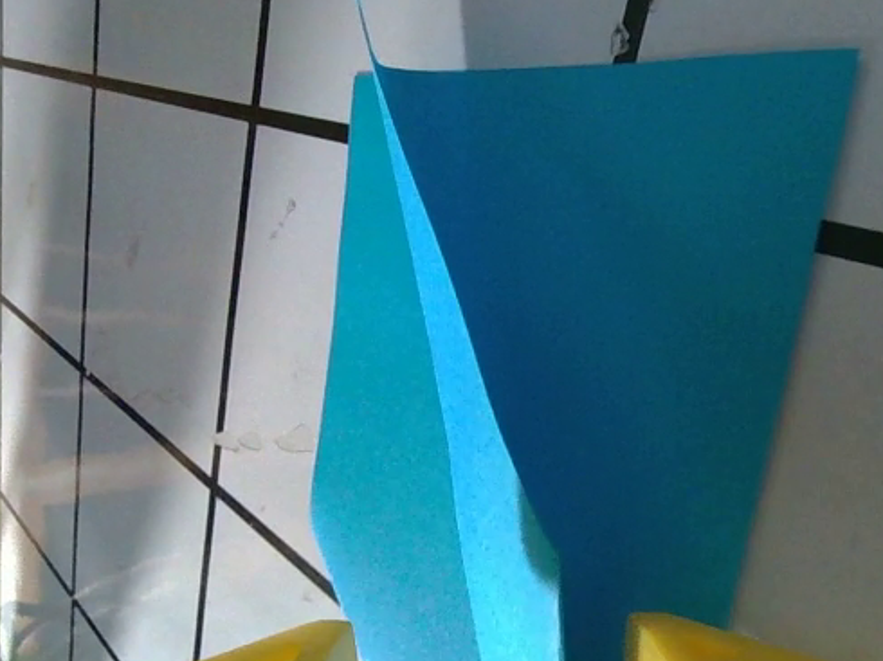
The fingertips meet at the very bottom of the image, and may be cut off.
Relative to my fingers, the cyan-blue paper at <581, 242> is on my right.
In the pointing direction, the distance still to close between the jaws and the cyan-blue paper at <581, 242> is 4.0 centimeters.
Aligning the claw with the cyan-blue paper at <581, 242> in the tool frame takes 1.5 centimeters right and 4.4 centimeters up.
